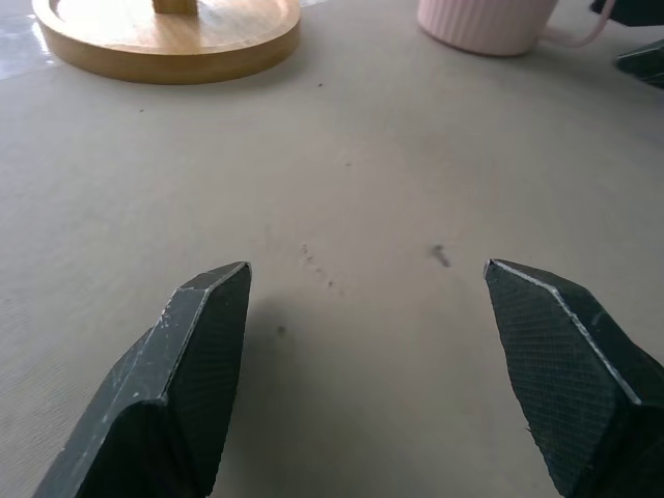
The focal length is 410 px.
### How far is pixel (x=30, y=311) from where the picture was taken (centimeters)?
10.2

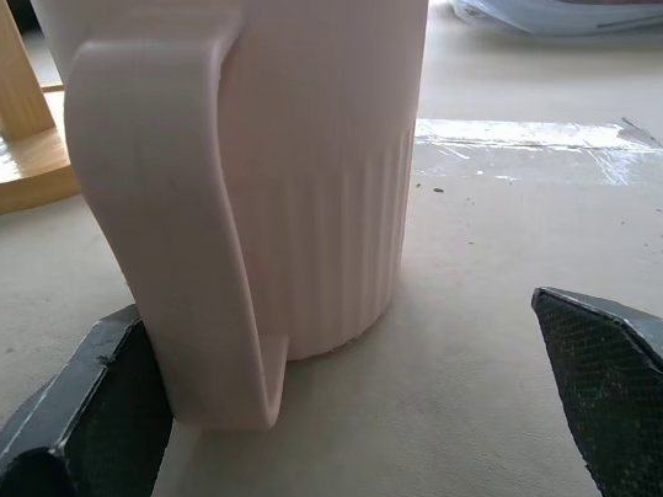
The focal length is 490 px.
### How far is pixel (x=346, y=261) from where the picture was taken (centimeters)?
10.4

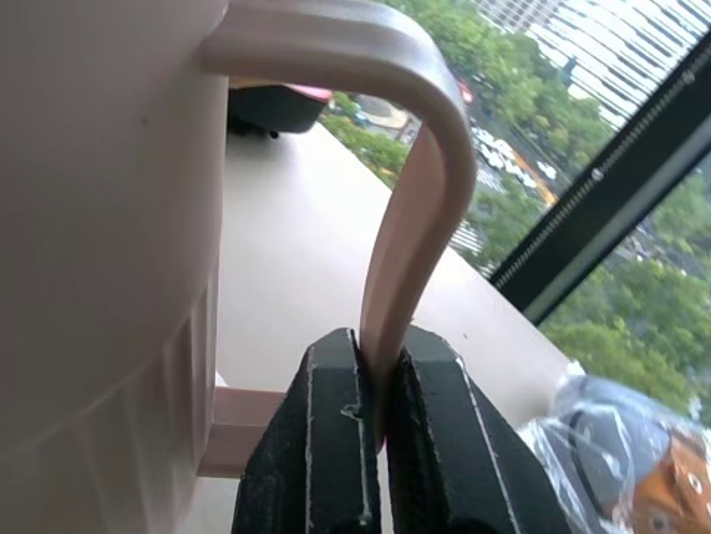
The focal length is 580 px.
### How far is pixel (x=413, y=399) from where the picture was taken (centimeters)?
7.5

